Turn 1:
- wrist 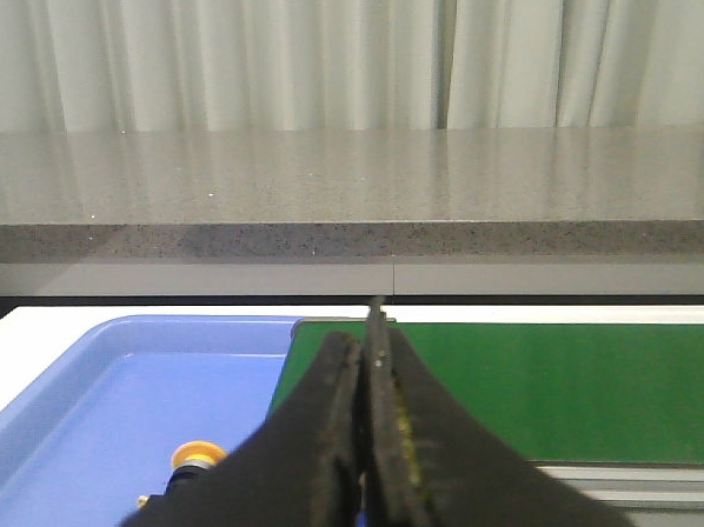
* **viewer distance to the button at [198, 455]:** 363 mm
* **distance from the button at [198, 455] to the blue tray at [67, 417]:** 157 mm
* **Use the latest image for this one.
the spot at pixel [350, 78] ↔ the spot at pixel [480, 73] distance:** 254 mm
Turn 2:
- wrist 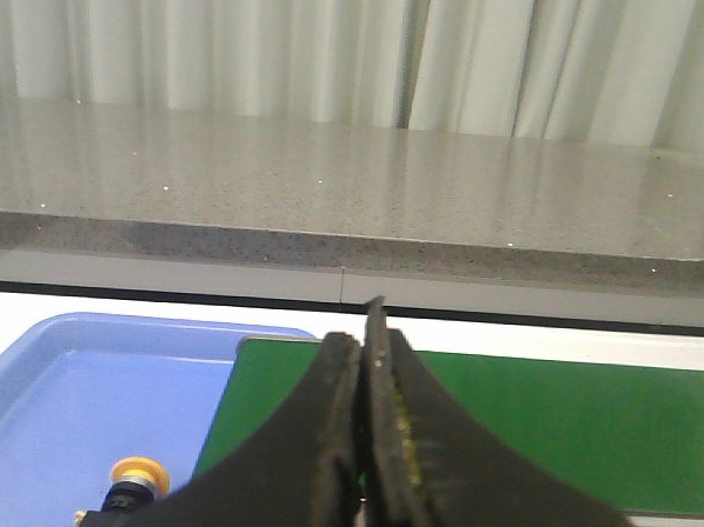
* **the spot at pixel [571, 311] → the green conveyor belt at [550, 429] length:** 282 mm
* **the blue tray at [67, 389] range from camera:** 501 mm
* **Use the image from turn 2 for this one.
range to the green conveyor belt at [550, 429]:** 389 mm
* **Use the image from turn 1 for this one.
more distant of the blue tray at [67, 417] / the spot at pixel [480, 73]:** the spot at pixel [480, 73]
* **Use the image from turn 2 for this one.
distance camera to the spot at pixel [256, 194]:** 708 mm
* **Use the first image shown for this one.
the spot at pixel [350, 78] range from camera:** 1101 mm
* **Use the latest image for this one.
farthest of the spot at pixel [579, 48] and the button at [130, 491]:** the spot at pixel [579, 48]
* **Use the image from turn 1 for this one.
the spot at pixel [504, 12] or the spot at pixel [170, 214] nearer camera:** the spot at pixel [170, 214]
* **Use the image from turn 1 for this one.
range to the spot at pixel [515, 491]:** 65 mm
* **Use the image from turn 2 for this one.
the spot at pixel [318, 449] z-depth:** 75 mm
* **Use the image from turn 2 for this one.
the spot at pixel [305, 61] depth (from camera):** 1096 mm
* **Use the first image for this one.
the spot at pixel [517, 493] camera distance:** 65 mm
